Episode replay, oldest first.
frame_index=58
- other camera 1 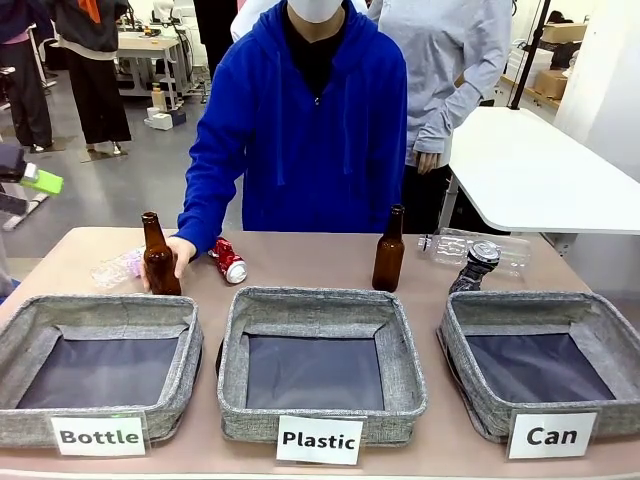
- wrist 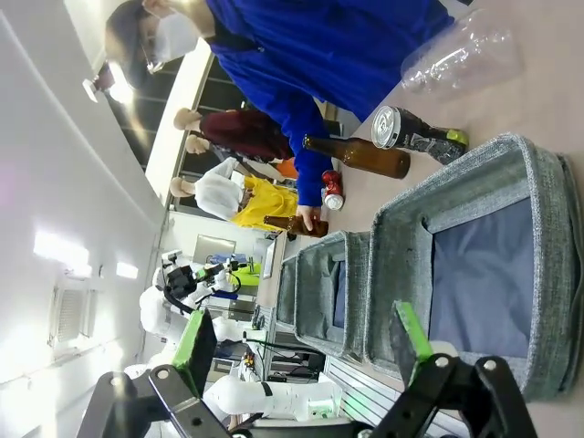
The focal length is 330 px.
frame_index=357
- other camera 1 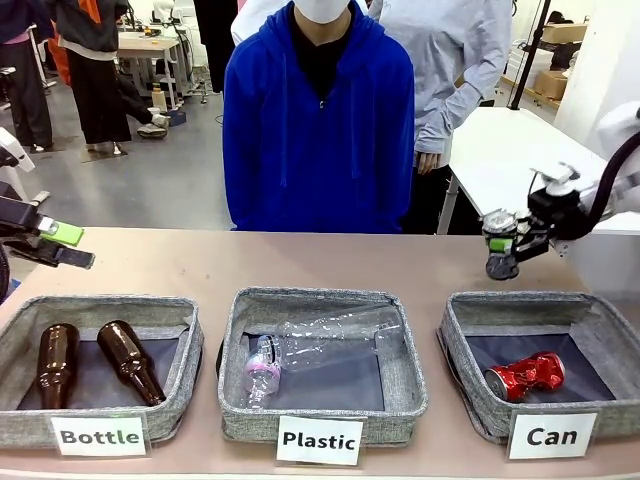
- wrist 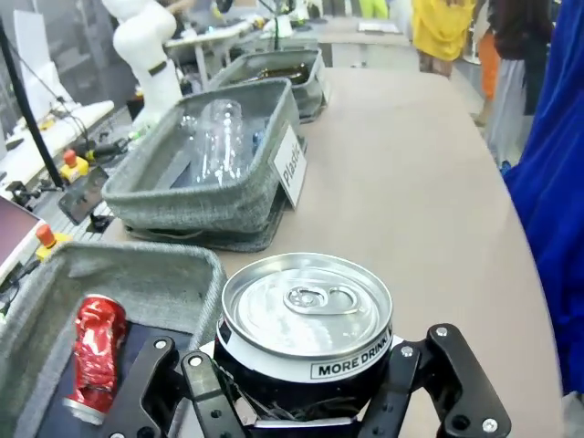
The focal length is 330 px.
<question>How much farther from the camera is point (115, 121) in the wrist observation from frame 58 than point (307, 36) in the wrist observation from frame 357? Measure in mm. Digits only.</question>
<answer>1233</answer>
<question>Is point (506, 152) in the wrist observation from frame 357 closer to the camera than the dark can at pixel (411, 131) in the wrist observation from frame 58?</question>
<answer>No</answer>
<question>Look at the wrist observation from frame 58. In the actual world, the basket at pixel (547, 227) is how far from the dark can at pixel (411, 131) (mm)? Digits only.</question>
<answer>222</answer>
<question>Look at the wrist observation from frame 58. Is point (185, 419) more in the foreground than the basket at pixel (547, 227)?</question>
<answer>Yes</answer>
